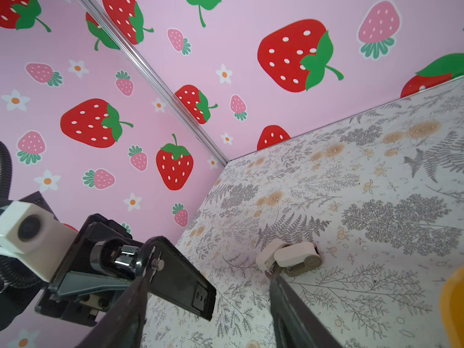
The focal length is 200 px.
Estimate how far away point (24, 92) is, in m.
0.62
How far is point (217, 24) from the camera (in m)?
0.58
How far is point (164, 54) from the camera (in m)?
0.76
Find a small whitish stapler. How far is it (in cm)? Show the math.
Pixel: (292, 259)
Opposite edges: (255, 260), (318, 254)
Size in the image = √((318 − 255)² + (260 − 254)²) = 63 px
Actual size ≈ 10.1 cm
Depth = focal length × actual size ÷ size in the image = 200 × 10.1 ÷ 63 = 32.1 cm
